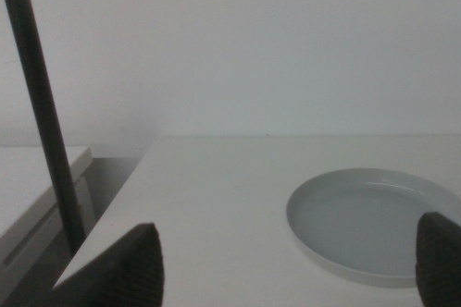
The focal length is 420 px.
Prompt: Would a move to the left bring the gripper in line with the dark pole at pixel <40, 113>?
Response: yes

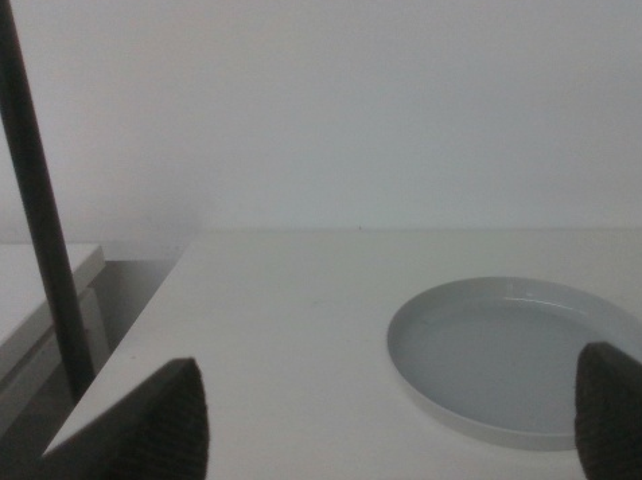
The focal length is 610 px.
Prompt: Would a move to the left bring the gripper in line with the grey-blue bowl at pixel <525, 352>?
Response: no

